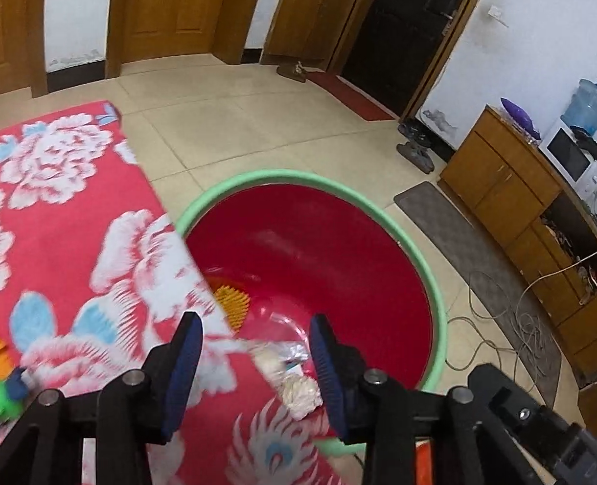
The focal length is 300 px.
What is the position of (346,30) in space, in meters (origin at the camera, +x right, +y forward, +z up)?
(0.475, 2.093, 1.803)

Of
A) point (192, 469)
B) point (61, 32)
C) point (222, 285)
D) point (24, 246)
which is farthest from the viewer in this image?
point (61, 32)

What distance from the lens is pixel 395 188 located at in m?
1.45

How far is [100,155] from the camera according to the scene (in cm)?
21.1

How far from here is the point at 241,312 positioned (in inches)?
16.51

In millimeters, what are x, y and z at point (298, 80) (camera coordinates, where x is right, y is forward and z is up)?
(32, 1993, 1188)

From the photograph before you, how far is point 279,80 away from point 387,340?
79.74 inches

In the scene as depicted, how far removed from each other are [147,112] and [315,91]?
122.2 cm

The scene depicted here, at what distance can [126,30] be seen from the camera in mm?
1270

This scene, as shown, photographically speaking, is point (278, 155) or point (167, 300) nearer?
point (167, 300)

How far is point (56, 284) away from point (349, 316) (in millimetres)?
331

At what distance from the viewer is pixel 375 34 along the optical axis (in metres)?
2.08

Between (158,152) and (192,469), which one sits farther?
(158,152)

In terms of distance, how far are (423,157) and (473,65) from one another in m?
0.83

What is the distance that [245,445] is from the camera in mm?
128

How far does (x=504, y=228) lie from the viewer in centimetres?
138.5

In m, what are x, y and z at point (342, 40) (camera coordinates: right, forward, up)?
(0.437, 2.178, 1.738)

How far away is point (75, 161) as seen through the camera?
197 mm

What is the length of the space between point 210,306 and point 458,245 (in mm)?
1455

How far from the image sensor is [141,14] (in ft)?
4.14

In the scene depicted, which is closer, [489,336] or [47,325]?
[47,325]

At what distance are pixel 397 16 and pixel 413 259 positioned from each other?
2560 mm

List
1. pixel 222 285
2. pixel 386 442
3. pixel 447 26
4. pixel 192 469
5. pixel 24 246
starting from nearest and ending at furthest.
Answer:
pixel 386 442
pixel 192 469
pixel 24 246
pixel 222 285
pixel 447 26
